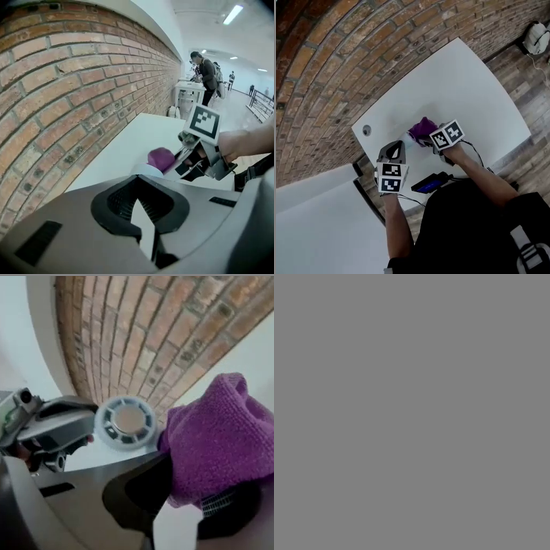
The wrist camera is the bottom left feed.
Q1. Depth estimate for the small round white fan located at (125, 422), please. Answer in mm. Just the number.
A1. 120

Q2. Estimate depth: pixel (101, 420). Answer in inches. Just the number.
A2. 4.7

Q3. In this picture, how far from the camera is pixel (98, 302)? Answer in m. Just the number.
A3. 0.314

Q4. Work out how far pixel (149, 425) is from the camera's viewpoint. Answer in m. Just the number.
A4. 0.128

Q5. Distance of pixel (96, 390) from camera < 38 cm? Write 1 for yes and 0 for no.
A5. 0

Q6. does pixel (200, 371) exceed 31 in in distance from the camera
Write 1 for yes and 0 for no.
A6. 0

